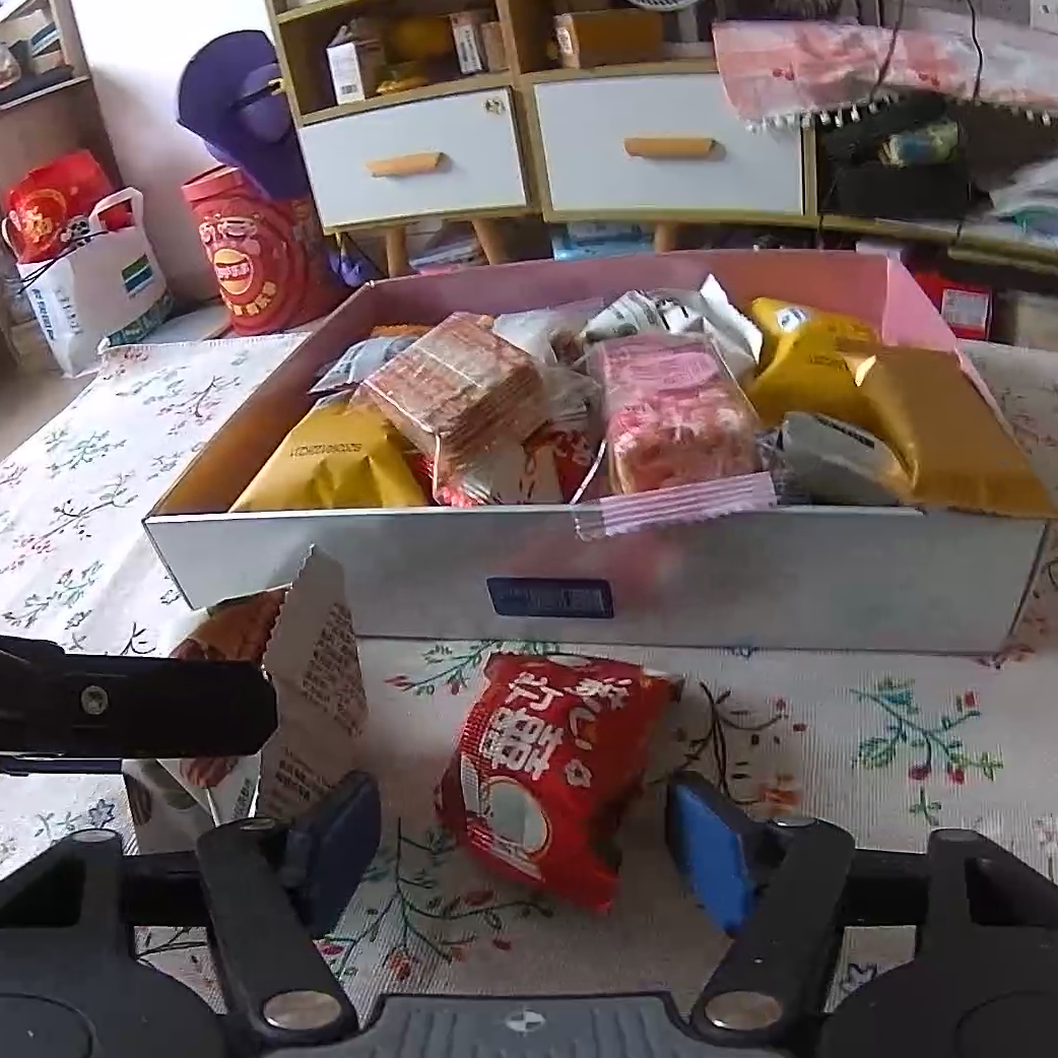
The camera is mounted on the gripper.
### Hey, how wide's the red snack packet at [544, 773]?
3.7 centimetres

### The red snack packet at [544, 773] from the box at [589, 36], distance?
102.8 centimetres

